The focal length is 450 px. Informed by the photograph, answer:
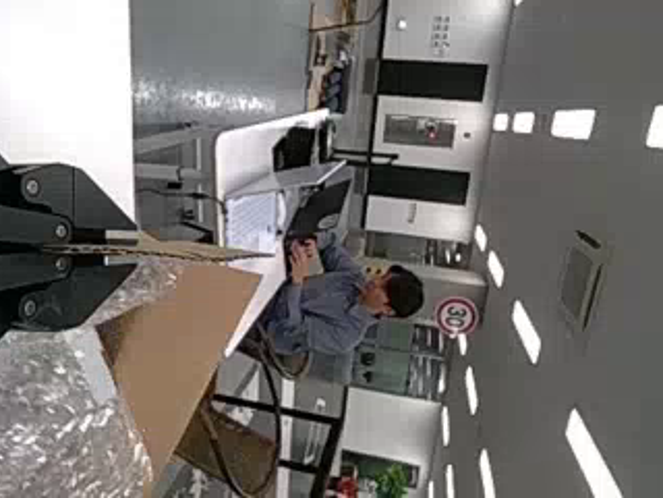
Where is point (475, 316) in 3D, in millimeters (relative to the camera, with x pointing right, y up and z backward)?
(1626, -765, -5138)

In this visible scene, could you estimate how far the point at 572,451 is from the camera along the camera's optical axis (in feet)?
12.251

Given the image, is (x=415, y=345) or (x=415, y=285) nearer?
(x=415, y=285)

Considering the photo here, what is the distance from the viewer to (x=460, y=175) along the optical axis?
9804 mm

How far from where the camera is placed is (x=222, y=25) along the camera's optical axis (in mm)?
2575

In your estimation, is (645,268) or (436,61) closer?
(645,268)

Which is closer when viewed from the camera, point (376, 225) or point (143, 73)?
point (143, 73)

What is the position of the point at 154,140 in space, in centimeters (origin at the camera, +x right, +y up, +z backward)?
(-66.8, 41.0, -166.0)

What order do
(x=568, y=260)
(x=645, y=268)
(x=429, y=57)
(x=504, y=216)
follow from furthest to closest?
(x=429, y=57), (x=504, y=216), (x=568, y=260), (x=645, y=268)

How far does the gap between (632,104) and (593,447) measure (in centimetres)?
259.1

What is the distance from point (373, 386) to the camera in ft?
38.113

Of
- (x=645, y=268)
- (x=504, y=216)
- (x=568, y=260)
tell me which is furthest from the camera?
(x=504, y=216)

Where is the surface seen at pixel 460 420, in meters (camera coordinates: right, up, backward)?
(2.490, -3.308, -8.731)

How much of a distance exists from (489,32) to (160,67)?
27.601ft

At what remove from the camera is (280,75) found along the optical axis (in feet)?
11.643

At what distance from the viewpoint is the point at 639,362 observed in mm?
2930

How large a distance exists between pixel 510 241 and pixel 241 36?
509.2 cm

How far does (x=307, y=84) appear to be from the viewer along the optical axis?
4.242m

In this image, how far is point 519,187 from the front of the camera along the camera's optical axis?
652.9 cm

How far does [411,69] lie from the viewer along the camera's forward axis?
367.40 inches

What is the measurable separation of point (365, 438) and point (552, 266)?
777.6 centimetres

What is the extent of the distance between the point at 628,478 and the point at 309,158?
2.964 m

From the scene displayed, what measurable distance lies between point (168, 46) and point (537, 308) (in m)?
4.577
